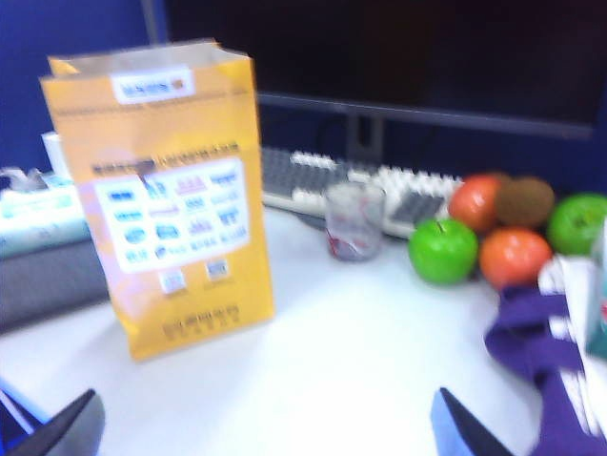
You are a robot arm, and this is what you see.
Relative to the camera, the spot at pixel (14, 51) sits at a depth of 711 mm.
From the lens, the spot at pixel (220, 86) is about 334 mm away.
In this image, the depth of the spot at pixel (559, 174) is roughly 623 mm.
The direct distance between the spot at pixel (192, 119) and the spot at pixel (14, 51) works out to 576 mm.
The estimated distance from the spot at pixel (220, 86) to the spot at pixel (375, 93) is 298 mm.
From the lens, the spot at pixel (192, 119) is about 336 mm away.
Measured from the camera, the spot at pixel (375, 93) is 576 mm away.
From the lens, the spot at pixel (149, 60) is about 403 mm away.
